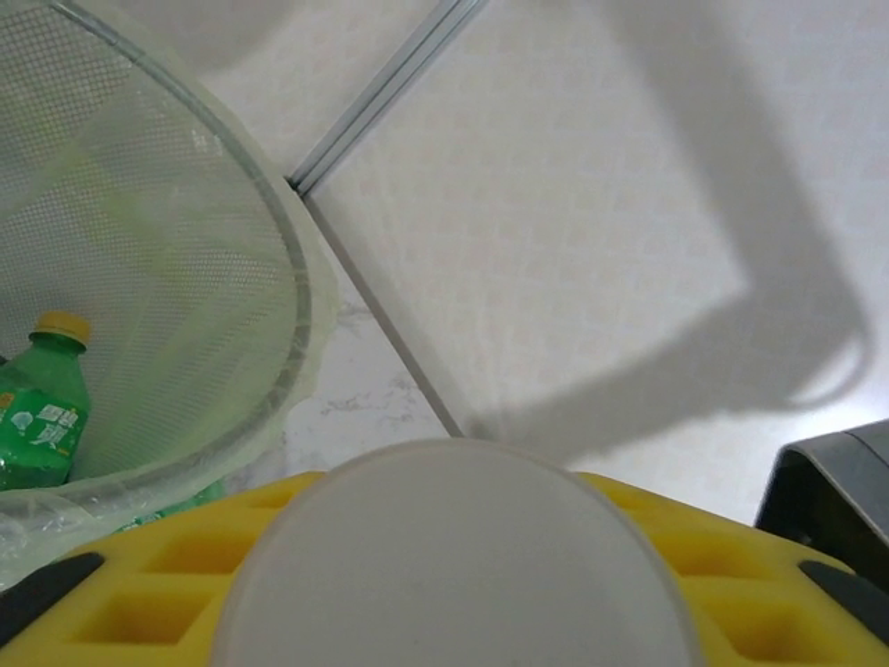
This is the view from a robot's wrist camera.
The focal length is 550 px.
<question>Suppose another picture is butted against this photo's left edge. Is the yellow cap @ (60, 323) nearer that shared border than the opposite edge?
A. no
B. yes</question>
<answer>B.</answer>
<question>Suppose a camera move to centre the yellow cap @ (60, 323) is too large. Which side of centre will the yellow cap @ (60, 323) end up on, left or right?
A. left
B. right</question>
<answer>B.</answer>
